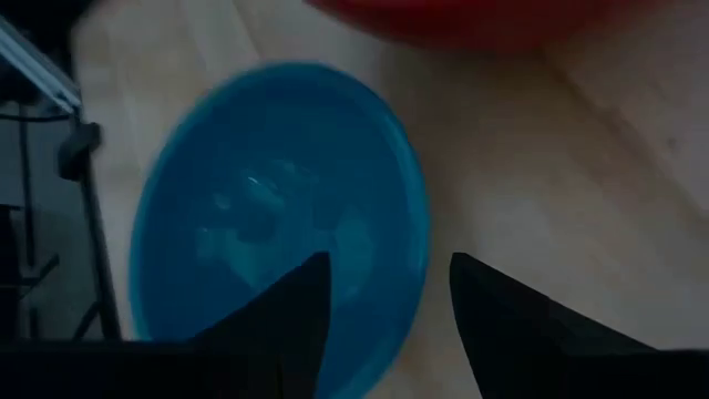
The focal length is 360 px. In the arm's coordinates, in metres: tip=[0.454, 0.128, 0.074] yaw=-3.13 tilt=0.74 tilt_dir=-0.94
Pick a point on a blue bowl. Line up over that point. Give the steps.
Blue bowl: at (286, 181)
Going straight down, the gripper lands at: (452, 269)
Offset right in the image ≈ -0.080 m
Offset up in the image ≈ 0.048 m
Image right, in the arm's axes = (cos(yaw), sin(yaw)) = (cos(-3.13), sin(-3.13)) = (-1.000, -0.012)
Image up, in the arm's axes = (-sin(yaw), cos(yaw)) = (0.012, -1.000)
Move = offset right × image right + offset up × image up = -0.080 × (-1.000, -0.012) + 0.048 × (0.012, -1.000) = (0.081, -0.047) m
New position = tip + move = (0.454, 0.128) + (0.081, -0.047) = (0.535, 0.081) m
Length of the move = √(0.081² + (-0.047)²) = 0.094 m
Lined up before moving (within 0.02 m)? 0.094 ≥ 0.02, so no
